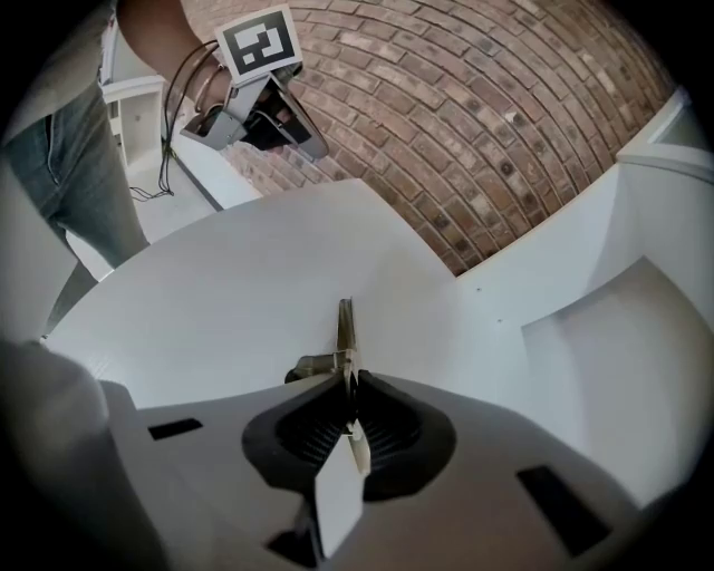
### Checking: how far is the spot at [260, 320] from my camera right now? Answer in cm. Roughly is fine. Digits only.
13

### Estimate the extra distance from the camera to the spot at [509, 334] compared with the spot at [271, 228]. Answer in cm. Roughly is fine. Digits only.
19

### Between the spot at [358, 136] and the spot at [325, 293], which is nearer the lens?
spot at [325, 293]

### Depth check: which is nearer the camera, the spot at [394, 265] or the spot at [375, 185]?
spot at [394, 265]

